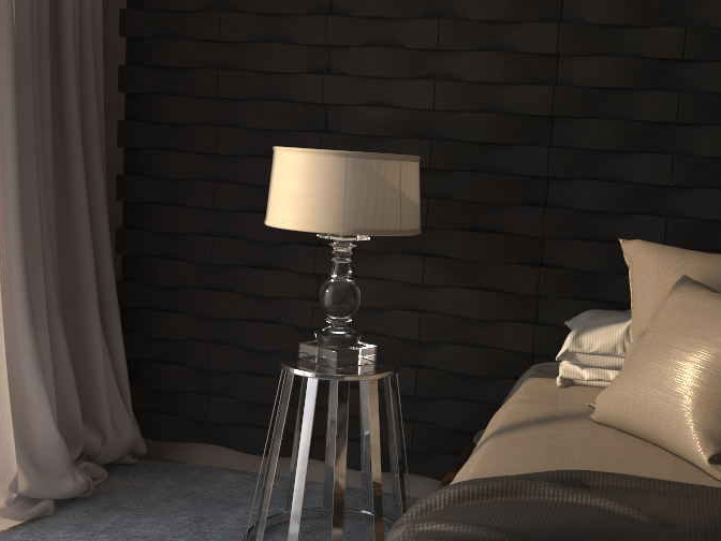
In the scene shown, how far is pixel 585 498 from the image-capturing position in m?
1.70

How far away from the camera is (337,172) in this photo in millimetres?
2599

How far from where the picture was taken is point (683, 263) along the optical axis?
247 centimetres

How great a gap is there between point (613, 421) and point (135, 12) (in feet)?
7.61

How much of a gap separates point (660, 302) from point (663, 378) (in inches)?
17.1

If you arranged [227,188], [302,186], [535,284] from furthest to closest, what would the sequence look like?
1. [227,188]
2. [535,284]
3. [302,186]

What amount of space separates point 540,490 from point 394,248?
5.43ft

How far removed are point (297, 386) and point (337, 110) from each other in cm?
101

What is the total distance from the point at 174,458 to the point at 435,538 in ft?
7.73

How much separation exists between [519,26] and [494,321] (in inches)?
39.0

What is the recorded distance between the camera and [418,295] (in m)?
3.31

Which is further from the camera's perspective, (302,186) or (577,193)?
(577,193)

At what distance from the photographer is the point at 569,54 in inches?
120

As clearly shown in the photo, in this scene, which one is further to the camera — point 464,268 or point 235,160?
point 235,160

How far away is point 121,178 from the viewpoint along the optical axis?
3591 mm

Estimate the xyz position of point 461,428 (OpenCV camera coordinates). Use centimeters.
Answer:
(35, 55, 326)

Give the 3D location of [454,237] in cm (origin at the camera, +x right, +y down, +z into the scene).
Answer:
(32, -11, 323)

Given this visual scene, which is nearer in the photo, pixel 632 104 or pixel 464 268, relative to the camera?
pixel 632 104

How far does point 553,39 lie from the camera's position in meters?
3.04

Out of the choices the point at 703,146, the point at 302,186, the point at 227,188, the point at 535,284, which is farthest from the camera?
the point at 227,188

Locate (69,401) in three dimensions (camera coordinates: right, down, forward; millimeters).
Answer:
(-984, 447, 3286)

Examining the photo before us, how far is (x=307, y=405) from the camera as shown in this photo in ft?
8.95

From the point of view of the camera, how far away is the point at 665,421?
6.54 feet
